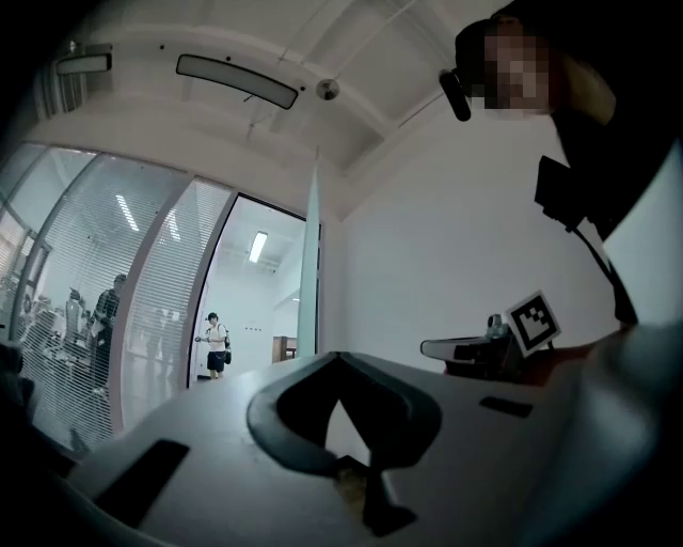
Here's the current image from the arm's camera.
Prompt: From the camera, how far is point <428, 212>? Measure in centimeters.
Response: 97.4 centimeters.

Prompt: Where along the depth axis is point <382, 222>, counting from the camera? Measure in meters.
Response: 1.320 meters.

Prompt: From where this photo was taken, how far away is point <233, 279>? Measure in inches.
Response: 154.6 inches.

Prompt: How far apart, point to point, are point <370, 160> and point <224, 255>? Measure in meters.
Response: 4.331 meters.

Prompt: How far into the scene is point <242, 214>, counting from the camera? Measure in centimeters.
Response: 301.7 centimeters.

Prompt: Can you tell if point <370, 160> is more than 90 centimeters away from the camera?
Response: Yes.

